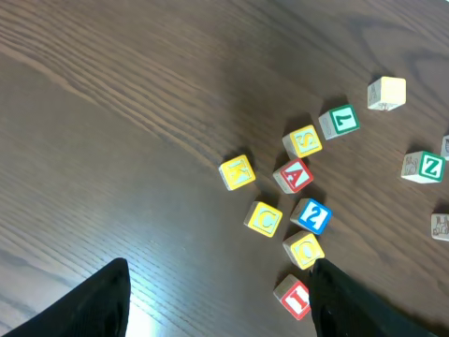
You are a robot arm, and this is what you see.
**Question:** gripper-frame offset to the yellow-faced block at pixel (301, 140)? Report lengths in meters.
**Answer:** 0.09 m right, 0.05 m down and 0.25 m forward.

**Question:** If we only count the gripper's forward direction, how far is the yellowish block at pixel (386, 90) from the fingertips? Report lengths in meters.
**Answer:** 0.29 m.

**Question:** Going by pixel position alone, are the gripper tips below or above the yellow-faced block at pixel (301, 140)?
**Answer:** Below.

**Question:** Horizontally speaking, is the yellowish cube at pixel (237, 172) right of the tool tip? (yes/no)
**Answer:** Yes.

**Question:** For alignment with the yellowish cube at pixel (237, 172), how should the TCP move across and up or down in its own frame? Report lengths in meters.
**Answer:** 0.02 m right and 0.08 m down.

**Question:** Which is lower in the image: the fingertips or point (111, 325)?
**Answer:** Point (111, 325).

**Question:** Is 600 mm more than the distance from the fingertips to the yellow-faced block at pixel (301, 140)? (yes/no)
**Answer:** Yes.

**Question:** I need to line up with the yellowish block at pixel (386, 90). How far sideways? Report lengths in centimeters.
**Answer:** 20 cm right.

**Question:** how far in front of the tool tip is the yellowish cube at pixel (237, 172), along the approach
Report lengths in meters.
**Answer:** 0.22 m.

